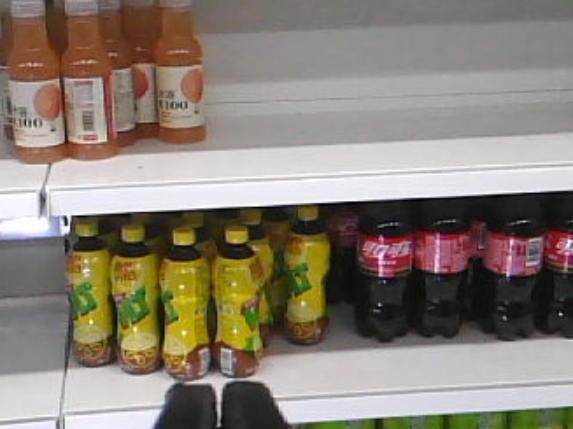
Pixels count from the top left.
At what distance from the camera does pixel (325, 393) appear (cm)?
=> 112.8cm.
Give me the range from the camera to pixel (135, 428). Measure in cm.
=> 107.8cm.
Find the depth of pixel (204, 377). Measure in cm.
=> 114.9cm.
